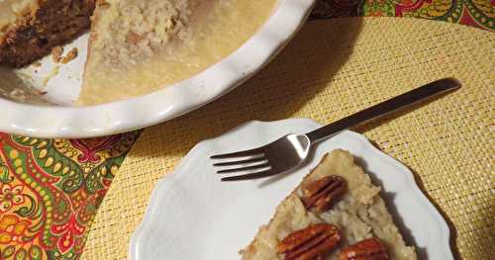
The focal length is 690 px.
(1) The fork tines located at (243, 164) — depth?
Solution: 45.5cm.
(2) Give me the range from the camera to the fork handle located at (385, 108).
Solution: 48.2cm.
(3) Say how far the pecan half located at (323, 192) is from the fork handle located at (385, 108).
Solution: 9.7cm.
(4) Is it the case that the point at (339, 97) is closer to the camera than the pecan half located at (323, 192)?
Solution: Nope.
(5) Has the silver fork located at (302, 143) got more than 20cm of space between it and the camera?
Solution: Yep.
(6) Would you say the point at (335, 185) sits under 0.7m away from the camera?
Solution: Yep.
